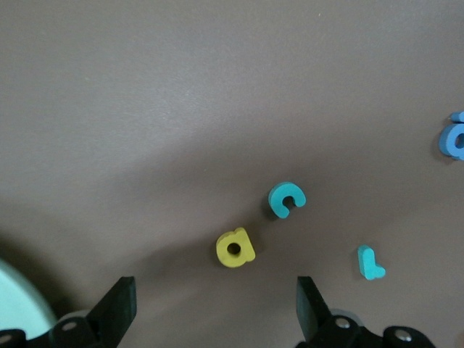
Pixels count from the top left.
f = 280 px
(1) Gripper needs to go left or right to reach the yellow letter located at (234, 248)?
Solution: right
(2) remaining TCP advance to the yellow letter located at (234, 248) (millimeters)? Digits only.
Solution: 40
